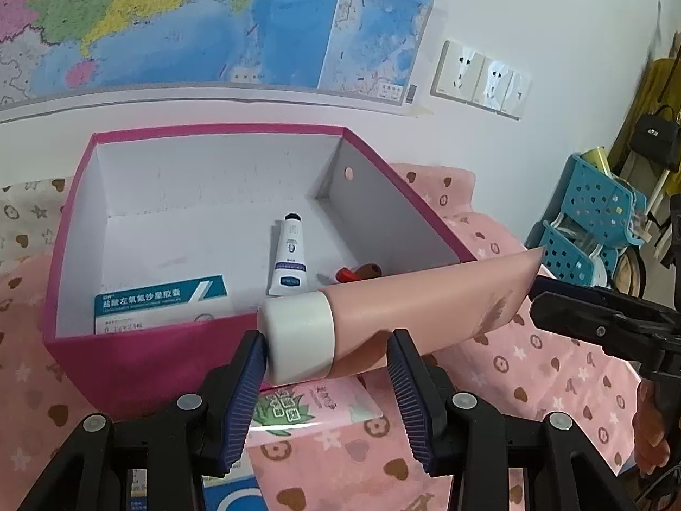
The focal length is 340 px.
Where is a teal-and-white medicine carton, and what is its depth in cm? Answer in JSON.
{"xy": [158, 301], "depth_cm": 24.5}
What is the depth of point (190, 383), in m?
0.181
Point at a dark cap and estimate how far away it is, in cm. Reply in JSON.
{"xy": [292, 216], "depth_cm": 36.2}
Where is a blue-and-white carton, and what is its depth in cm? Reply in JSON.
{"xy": [240, 510], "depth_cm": 14.3}
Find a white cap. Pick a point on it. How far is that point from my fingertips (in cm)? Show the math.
Where the fingertips would meet: at (327, 339), depth ≈ 13.1 cm
White cap: at (299, 337), depth ≈ 11.1 cm
Forward = object depth − fingertip depth = 11.1 − 13.1 = -2.0 cm
Right of the fingertips ≈ -1.0 cm
Down from the fingertips ≈ -0.6 cm
Total distance = √(forward² + right² + down²) = √((-2.0)² + (-1.0)² + (-0.6)²) = 2.3 cm
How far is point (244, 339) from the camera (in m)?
0.108
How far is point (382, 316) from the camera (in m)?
0.124
